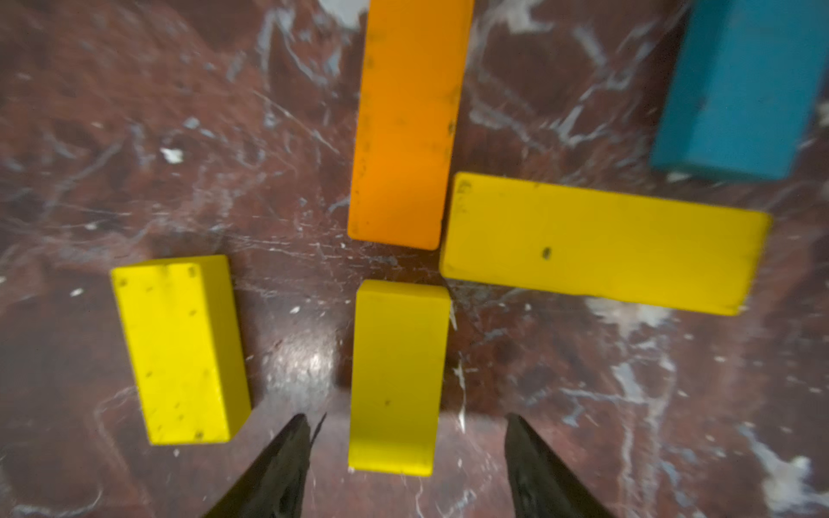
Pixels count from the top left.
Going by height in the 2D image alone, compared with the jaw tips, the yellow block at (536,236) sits higher.
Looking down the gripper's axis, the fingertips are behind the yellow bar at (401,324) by 0.5 in.
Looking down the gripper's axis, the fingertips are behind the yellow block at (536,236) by 0.7 in.
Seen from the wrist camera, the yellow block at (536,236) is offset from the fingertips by 1.5 in right.
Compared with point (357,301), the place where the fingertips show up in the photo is lower.
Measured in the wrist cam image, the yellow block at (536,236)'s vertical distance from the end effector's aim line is 2.2 in up.
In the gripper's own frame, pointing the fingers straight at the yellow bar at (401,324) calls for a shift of 0.1 in left and 1.1 in up.
